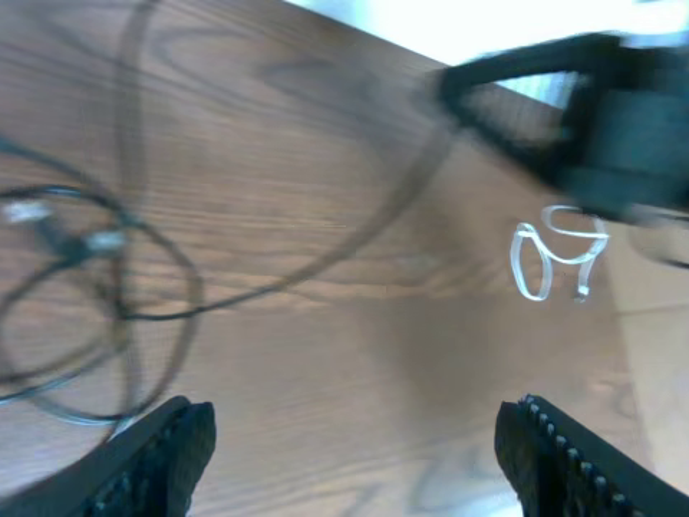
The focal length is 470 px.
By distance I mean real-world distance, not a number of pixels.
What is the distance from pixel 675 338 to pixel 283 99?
29.97 inches

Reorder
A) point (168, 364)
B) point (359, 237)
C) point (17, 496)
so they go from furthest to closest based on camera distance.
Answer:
point (359, 237)
point (168, 364)
point (17, 496)

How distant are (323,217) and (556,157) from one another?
0.323 m

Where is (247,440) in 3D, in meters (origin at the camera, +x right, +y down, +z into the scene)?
(-0.081, 0.152, 0.391)

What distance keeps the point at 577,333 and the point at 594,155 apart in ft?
2.187

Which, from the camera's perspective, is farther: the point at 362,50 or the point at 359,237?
the point at 362,50

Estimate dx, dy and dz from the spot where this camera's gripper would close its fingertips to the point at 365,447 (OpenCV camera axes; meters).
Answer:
(0.019, 0.152, 0.363)

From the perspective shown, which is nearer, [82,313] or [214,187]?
[82,313]

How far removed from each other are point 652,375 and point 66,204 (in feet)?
3.014

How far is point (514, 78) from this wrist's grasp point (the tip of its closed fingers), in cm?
16.7

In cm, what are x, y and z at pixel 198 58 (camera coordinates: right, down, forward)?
(-13.9, -19.2, 45.0)

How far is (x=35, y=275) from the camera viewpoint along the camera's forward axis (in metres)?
0.331

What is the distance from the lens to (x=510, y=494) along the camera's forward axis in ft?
1.857

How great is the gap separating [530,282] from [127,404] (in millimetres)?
573

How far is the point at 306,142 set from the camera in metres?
0.505

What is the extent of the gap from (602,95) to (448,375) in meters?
0.429

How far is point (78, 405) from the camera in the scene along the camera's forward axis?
32.8 centimetres

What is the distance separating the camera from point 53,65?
37.1 centimetres

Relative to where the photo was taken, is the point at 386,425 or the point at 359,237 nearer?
the point at 386,425

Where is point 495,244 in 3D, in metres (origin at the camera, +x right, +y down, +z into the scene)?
(0.220, -0.020, 0.669)

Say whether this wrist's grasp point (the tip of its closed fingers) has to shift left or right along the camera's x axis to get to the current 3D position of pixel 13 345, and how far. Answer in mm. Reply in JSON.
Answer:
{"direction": "left", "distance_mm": 222}

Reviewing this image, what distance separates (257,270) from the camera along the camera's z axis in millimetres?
434

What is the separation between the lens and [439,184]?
626 mm

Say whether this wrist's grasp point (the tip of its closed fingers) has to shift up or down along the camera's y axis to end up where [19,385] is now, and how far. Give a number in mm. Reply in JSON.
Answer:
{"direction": "down", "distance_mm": 50}

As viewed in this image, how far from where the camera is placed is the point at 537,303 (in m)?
0.701

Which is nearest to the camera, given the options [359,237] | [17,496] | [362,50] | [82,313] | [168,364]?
[17,496]

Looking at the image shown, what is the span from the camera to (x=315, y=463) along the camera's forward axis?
0.423 m
